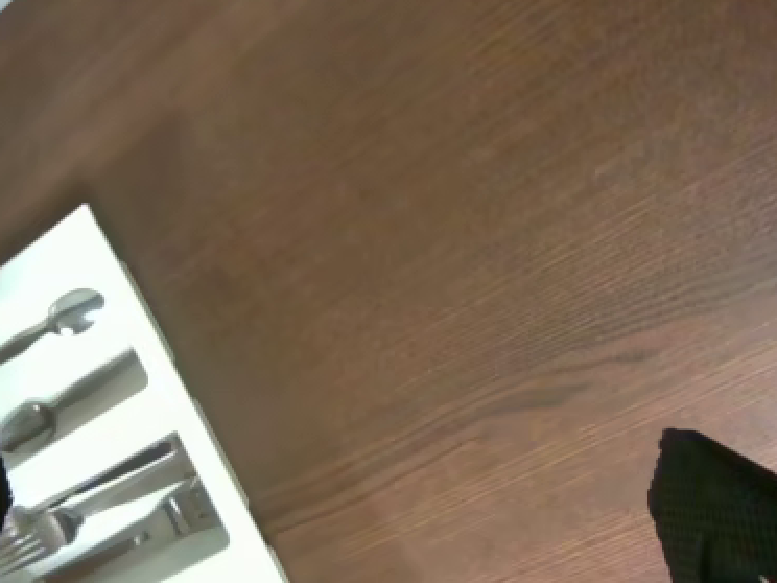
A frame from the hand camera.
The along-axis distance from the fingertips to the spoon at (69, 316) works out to 32.0 centimeters.
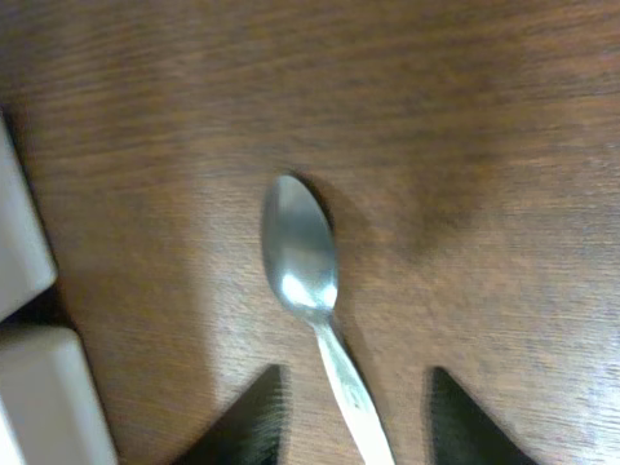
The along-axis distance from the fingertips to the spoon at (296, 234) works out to 4.5 centimeters.
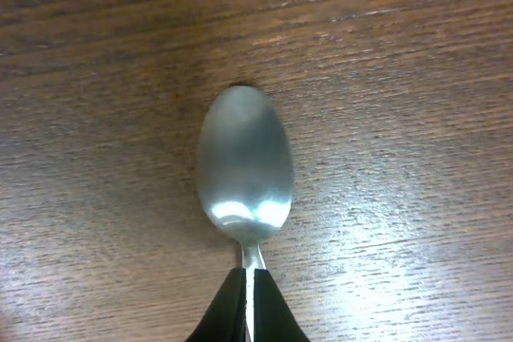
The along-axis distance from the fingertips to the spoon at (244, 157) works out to 0.9 centimeters.
